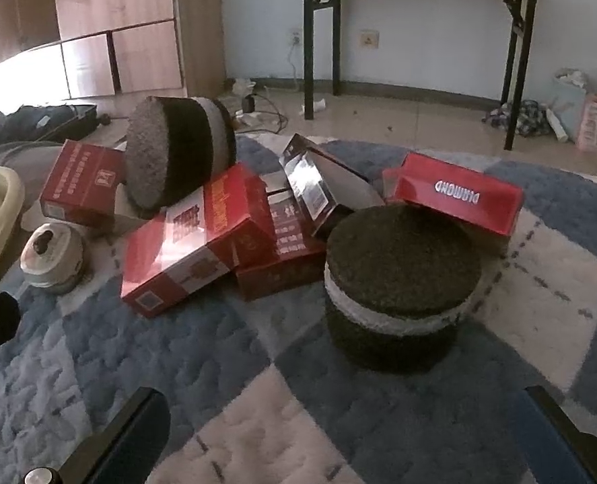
point x=233, y=212 z distance from camera ... 26cm
distance camera to point x=485, y=224 ... 21cm
which farther point x=213, y=77 vs point x=436, y=341 ... point x=213, y=77
which farther point x=83, y=72 vs point x=10, y=405 ... point x=83, y=72
camera depth of point x=160, y=142 ... 28cm
